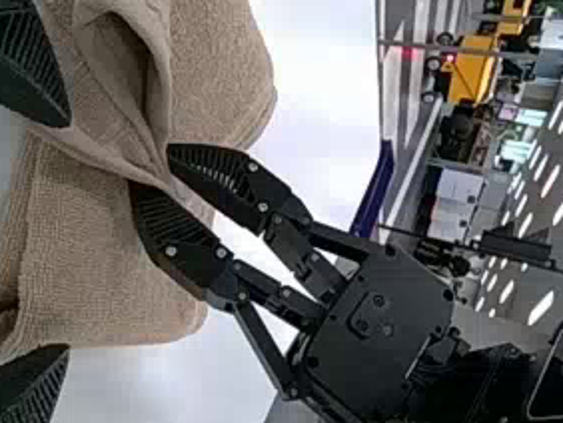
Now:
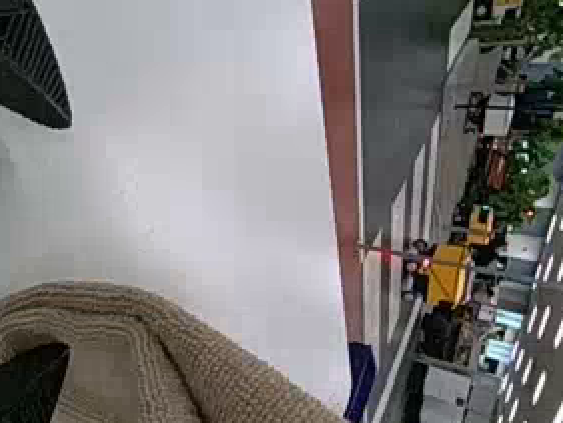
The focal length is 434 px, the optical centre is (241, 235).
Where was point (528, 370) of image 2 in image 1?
[542, 166]
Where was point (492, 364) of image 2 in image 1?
[506, 164]
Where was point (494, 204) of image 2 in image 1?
out of view
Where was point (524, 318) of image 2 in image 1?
[546, 114]
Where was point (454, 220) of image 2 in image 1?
[485, 6]
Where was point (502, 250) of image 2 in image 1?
[534, 40]
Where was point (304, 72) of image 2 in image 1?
out of view
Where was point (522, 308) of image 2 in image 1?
[546, 105]
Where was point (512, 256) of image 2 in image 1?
[544, 46]
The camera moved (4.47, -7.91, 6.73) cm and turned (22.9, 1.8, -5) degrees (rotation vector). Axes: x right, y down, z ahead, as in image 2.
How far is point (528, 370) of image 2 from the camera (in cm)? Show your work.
In image 1: (542, 166)
Lens distortion: small
Without the rotation = (542, 166) rotated by (-22.9, -1.8, 5) degrees = (528, 368)
Parallax in y = 368 − 370 = -2 px, too small to triangulate
Depth ≈ 725.6 cm
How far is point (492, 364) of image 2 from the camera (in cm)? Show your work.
In image 1: (506, 164)
Lens distortion: small
Without the rotation = (506, 164) rotated by (-22.9, -1.8, 5) degrees = (492, 363)
Parallax in y = 363 − 364 = -1 px, too small to triangulate
Depth ≈ 755.4 cm
